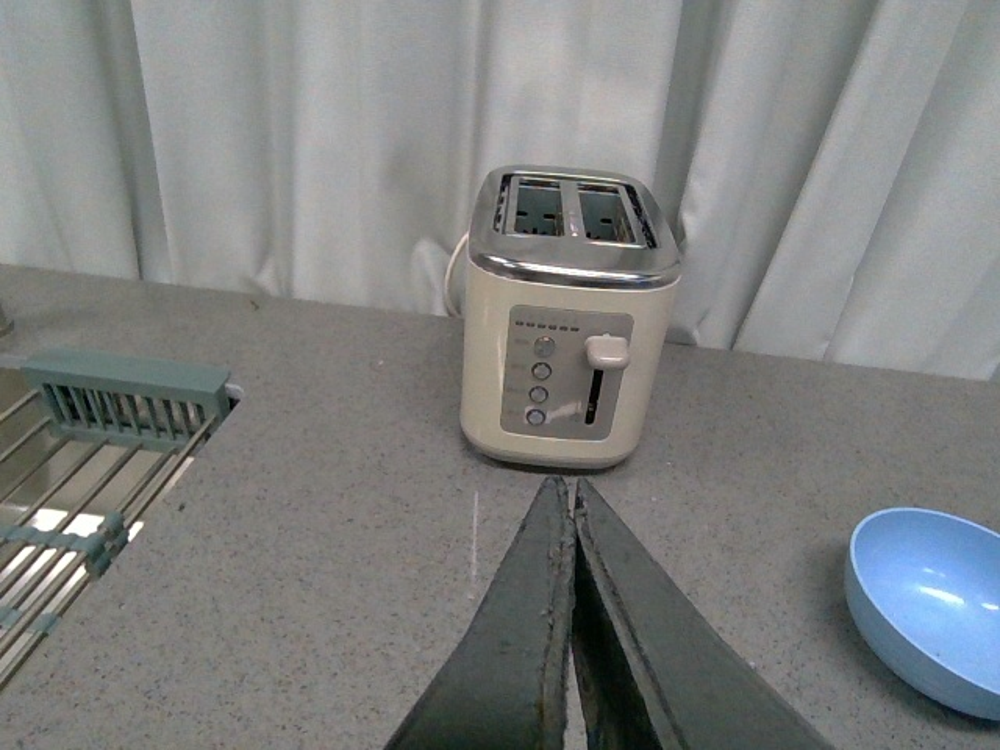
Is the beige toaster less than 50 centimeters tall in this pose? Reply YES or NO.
YES.
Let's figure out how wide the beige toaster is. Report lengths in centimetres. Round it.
14 centimeters.
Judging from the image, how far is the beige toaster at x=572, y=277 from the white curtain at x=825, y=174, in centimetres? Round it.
32 centimeters.
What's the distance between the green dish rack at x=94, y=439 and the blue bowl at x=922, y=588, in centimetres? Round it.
71 centimeters.
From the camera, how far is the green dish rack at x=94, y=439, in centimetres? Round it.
60 centimeters.
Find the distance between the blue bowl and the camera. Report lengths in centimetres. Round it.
42 centimeters.
